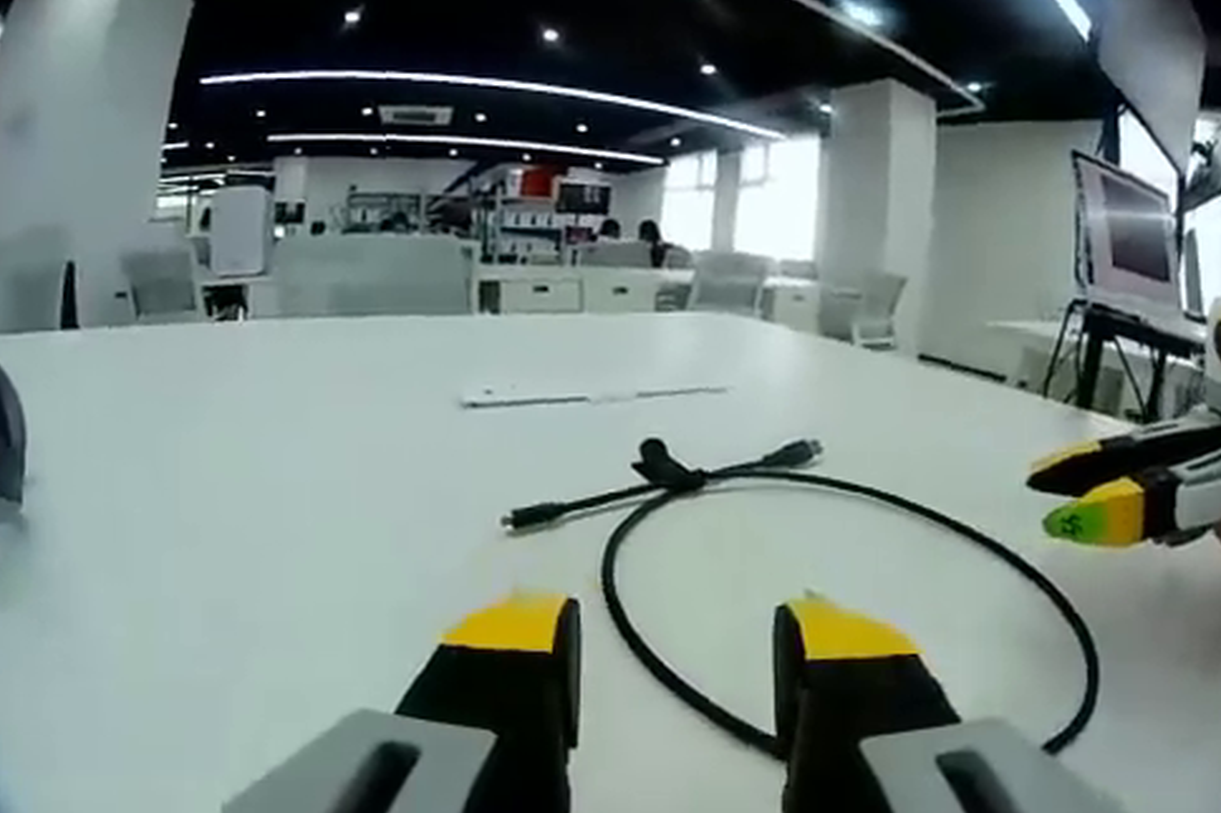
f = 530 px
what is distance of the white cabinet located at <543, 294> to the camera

2474 mm

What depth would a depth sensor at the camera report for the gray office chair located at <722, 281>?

2871 mm

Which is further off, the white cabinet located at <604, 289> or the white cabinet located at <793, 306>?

the white cabinet located at <793, 306>

